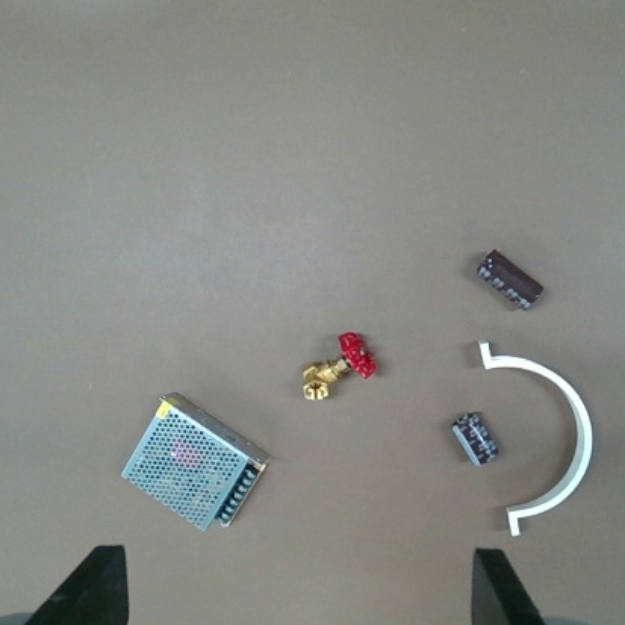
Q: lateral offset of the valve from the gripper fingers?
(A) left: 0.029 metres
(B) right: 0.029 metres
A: B
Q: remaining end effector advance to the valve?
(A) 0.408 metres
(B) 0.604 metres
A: A
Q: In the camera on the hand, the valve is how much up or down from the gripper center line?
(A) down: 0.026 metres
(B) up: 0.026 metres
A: B
